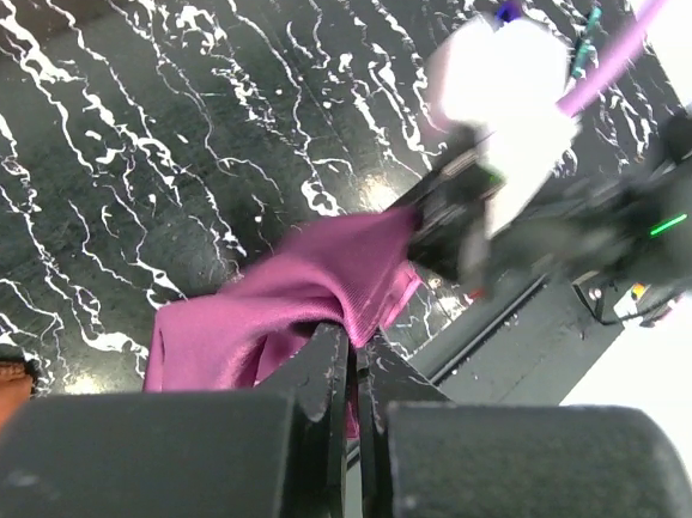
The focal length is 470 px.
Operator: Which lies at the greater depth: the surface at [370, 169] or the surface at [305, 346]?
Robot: the surface at [370, 169]
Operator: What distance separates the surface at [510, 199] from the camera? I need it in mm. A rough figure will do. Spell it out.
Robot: two hundred nine millimetres
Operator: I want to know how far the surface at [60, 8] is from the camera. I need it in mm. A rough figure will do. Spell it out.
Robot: three hundred eighty-seven millimetres
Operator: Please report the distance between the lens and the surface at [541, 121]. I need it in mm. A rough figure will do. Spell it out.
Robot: one hundred fifty-seven millimetres
